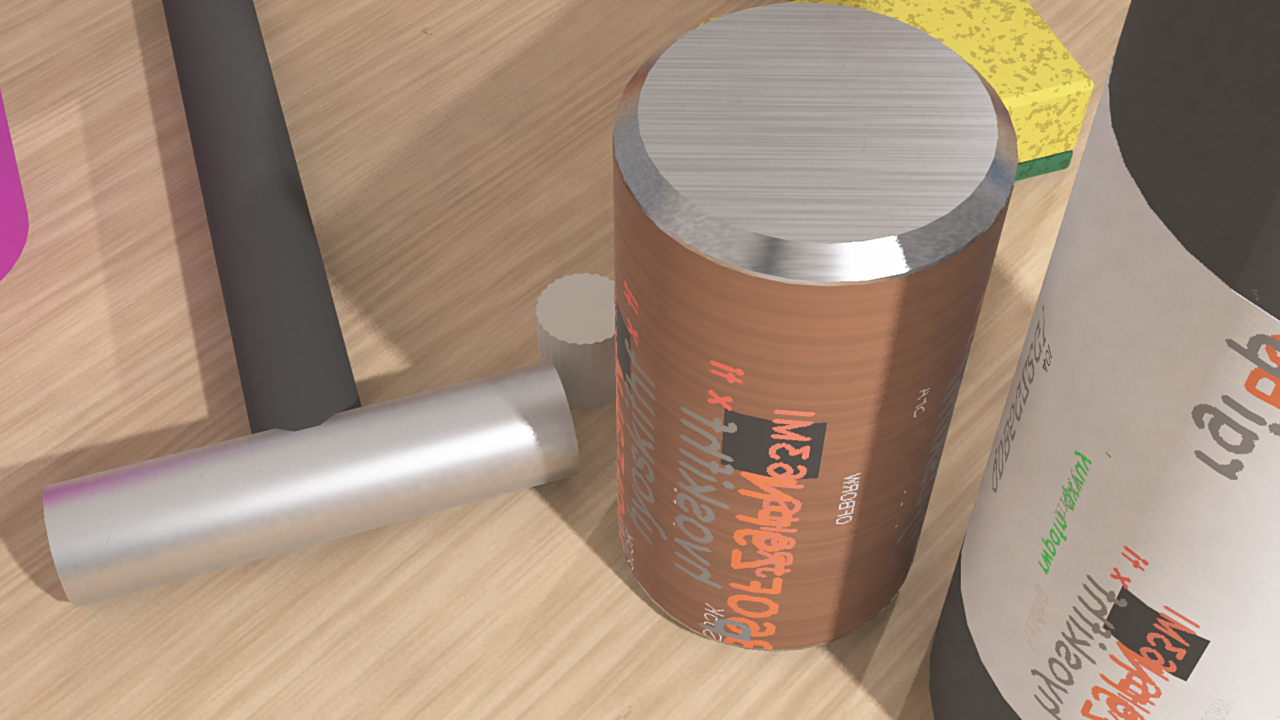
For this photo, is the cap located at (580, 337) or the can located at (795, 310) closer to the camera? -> can
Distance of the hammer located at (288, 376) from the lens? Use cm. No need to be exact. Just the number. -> 33
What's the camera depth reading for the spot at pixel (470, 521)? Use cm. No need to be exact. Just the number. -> 34
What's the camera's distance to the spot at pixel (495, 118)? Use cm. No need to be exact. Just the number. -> 43
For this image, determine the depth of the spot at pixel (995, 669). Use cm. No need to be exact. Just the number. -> 27
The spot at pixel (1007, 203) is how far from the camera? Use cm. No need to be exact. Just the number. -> 24
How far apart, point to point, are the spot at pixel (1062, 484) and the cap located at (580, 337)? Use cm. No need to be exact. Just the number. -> 14
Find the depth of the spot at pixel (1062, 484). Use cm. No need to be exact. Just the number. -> 23
